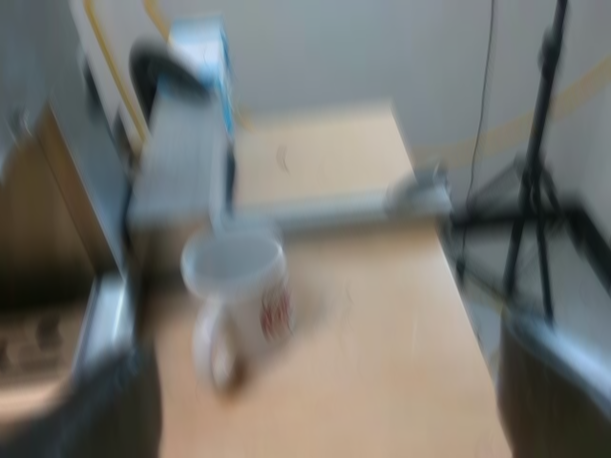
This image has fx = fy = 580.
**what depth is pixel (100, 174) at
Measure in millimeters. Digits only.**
490

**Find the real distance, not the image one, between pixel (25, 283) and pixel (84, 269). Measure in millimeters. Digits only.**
53

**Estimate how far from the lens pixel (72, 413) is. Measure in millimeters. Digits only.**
79

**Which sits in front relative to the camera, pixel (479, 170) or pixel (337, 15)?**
pixel (337, 15)

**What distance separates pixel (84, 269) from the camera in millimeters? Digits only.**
501

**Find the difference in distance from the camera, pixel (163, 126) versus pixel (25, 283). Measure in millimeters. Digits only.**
157

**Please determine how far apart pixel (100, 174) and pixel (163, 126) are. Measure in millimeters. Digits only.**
187

